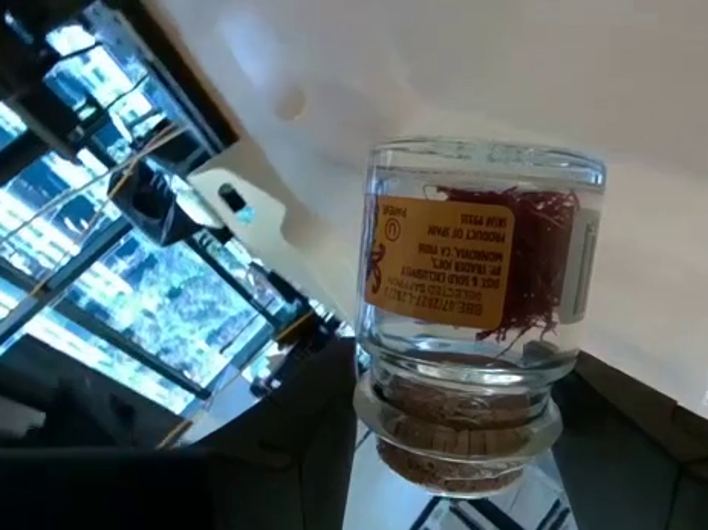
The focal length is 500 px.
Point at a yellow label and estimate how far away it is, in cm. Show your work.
Location: (441, 239)
Edges: (369, 255), (506, 268)
Apparent span = √((506 - 369)² + (268 - 255)²) = 138 px
Real span ≈ 2.1 cm
Depth = focal length · real span / apparent span = 500 · 2.1 / 138 = 7.6 cm
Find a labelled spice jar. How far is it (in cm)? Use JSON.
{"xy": [482, 208], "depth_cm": 6.9}
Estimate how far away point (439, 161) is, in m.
0.07
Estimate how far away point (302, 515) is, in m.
0.06
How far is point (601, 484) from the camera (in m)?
0.08
